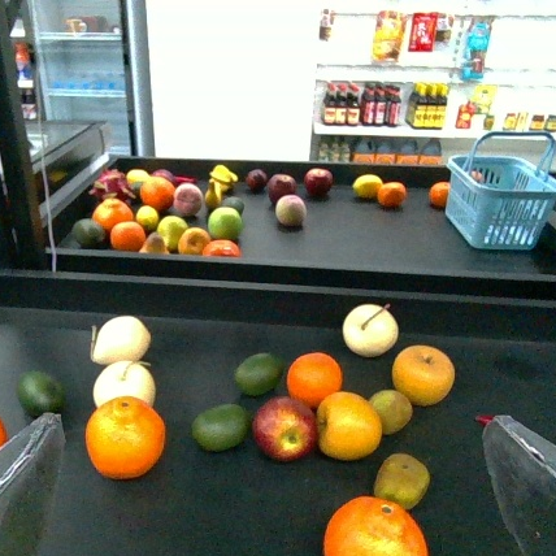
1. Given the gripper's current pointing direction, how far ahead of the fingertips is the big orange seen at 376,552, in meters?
0.229
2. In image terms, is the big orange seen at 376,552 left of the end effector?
No
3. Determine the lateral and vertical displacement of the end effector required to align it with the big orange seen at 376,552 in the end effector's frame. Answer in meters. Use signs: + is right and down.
0.129, 0.358
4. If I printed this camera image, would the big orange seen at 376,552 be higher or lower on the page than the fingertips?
Lower
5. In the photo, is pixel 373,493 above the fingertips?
No
